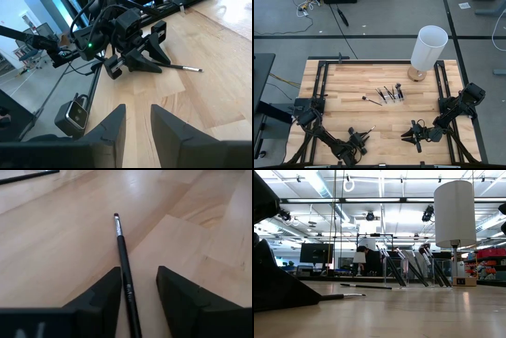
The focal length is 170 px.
### Check whether the thin dark-handled makeup brush at 123,255 sits less than 0.3 inches away from the jaw tips.
nope

